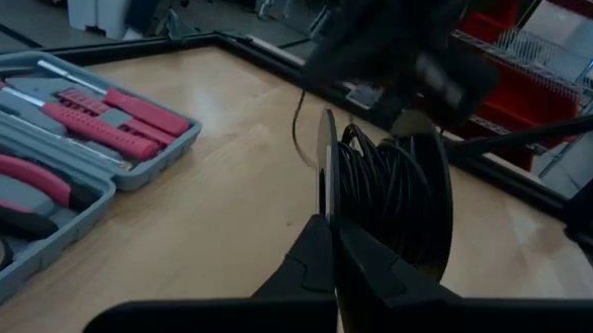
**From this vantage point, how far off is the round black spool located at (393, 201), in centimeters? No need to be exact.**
12 centimeters.

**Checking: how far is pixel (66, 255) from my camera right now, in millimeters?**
214 millimeters.

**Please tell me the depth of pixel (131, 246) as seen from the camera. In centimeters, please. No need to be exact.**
24 centimeters.

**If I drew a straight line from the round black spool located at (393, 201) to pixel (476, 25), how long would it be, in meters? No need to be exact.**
1.91 meters.

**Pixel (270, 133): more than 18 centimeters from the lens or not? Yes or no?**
Yes.

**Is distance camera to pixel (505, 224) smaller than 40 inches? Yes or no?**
Yes.

